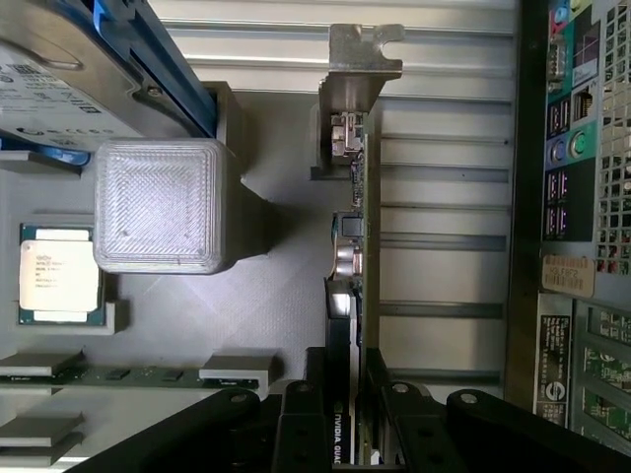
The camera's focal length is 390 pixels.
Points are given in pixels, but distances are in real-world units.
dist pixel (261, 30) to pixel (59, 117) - 4.9 in.
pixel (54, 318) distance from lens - 8.0 in.
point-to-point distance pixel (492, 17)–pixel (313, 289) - 7.4 in.
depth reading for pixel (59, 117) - 6.0 in.
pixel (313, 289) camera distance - 8.6 in.
